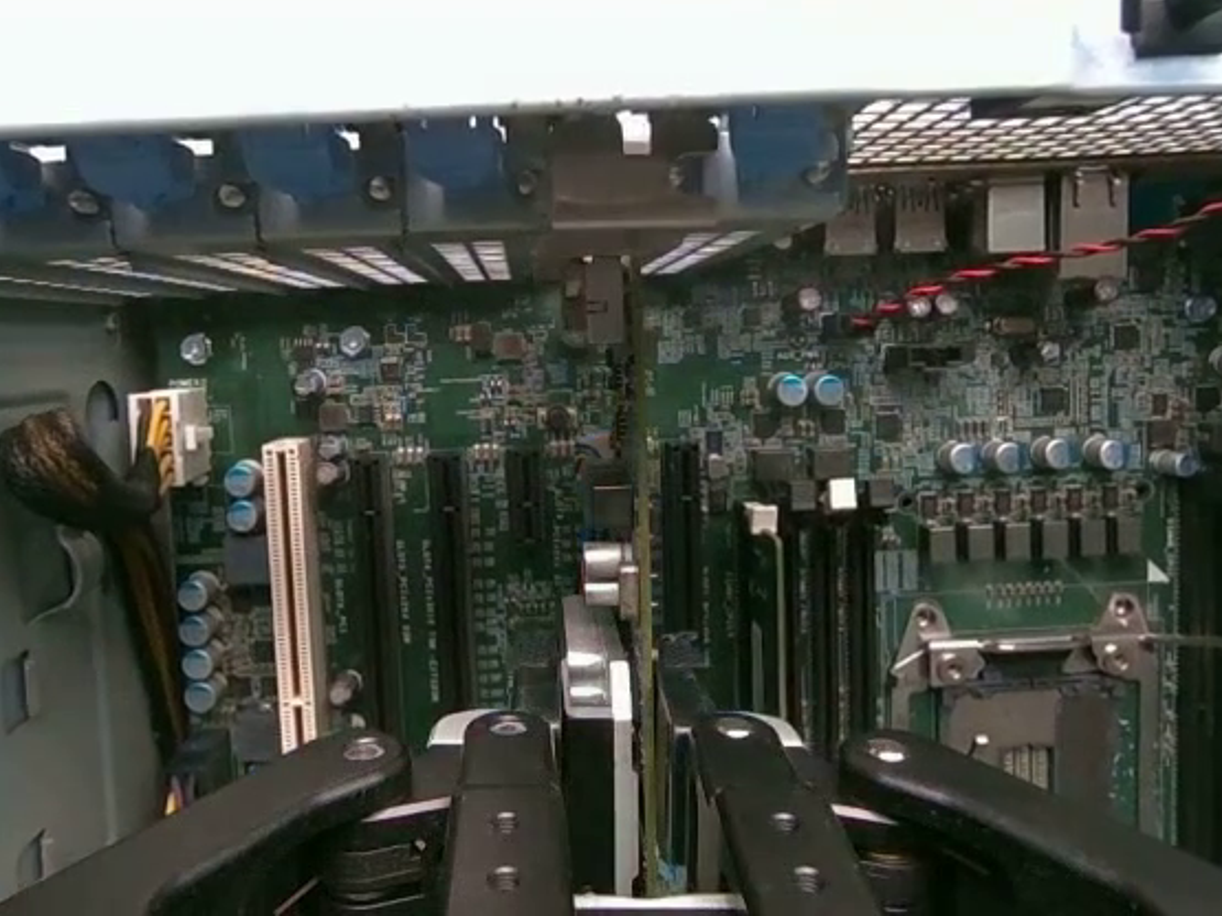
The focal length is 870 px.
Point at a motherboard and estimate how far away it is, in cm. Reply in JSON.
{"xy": [895, 470], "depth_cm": 23.5}
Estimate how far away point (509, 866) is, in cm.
7.6
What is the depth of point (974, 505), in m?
0.235
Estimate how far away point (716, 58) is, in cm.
7.9
